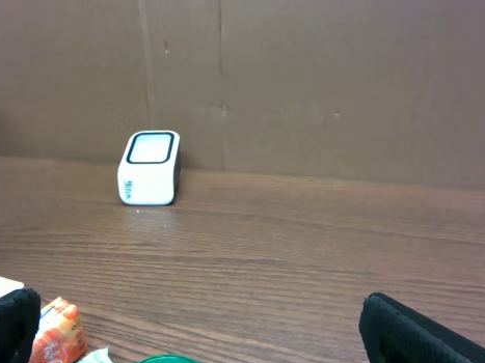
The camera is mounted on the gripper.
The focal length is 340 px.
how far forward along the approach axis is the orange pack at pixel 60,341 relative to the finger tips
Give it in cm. About 12.1 cm along the axis.
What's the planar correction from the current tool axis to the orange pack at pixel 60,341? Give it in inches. It's 4.5 in to the left and 6.1 in down.
